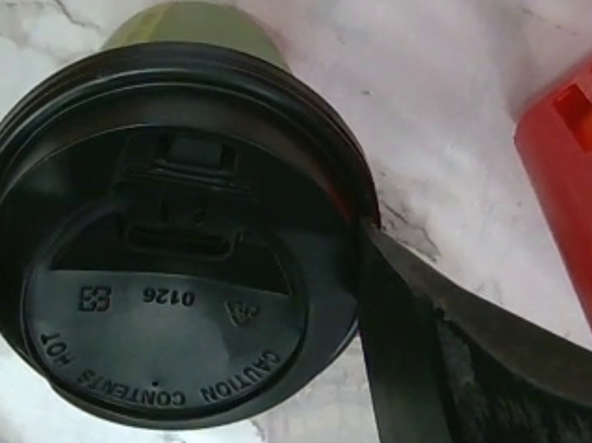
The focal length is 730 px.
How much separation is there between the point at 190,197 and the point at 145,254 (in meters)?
0.01

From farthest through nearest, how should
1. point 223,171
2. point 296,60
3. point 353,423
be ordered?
point 353,423, point 296,60, point 223,171

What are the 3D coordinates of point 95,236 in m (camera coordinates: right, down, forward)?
(-0.037, 0.003, 0.134)

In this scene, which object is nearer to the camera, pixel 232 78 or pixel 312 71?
pixel 232 78

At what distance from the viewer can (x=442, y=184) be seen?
27.7 centimetres

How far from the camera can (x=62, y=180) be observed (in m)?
0.13

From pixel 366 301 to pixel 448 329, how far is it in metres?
0.04

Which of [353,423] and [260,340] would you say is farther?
[353,423]

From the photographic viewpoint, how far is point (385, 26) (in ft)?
0.81

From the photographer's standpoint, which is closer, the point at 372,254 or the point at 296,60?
the point at 372,254

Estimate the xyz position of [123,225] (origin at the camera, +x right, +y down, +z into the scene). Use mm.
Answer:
(-32, 1, 134)

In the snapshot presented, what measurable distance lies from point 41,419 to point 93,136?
0.809ft

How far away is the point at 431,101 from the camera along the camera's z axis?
0.855ft

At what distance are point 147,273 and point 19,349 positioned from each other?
3.3 centimetres

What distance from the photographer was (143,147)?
0.420 feet

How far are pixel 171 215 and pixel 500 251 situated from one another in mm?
188

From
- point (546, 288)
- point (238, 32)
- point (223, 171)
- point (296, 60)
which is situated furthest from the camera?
point (546, 288)

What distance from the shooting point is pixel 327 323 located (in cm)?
15.2

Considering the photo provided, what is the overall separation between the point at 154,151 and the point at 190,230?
0.67 inches

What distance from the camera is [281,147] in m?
0.13

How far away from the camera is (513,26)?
0.814ft

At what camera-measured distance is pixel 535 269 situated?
0.976ft

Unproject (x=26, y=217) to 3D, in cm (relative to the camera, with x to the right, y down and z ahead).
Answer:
(-5.0, -0.1, 13.2)
